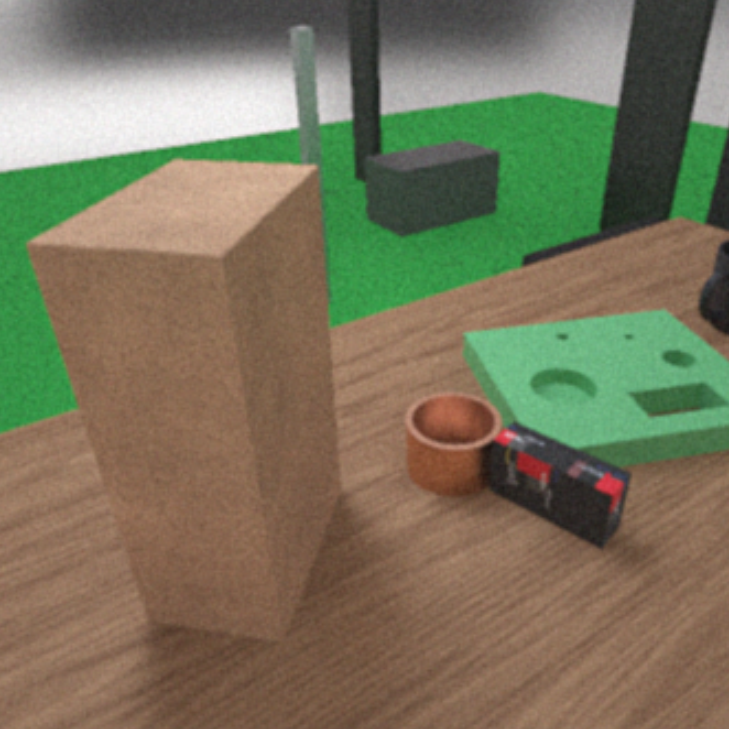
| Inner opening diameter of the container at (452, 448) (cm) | 5.7 |
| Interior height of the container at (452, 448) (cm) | 3.7 |
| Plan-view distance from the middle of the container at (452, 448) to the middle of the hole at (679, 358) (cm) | 22.3 |
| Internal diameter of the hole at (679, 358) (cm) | 2.8 |
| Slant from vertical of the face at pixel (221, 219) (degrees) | 90 |
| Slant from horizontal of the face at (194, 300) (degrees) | 90 |
